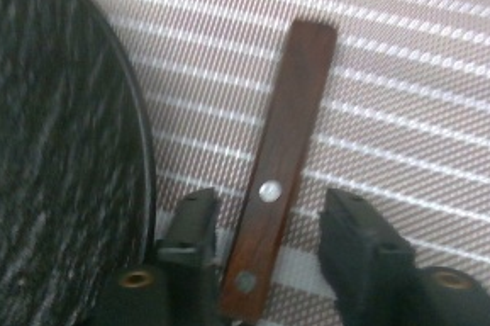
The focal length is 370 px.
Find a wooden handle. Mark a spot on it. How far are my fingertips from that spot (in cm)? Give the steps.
Where the fingertips would meet: pixel (262, 221), depth: about 11.2 cm
Wooden handle: pixel (280, 170), depth: about 11.0 cm
Ahead = object depth - fingertip depth = 11.0 - 11.2 = -0.2 cm
Right of the fingertips: about 0.5 cm
Down from the fingertips: about -1.5 cm
Total distance = sqrt(ahead^2 + right^2 + down^2) = sqrt((-0.2)^2 + 0.5^2 + (-1.5)^2) = 1.6 cm
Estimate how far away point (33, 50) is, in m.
0.114
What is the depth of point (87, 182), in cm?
10.3
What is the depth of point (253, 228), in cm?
10.7
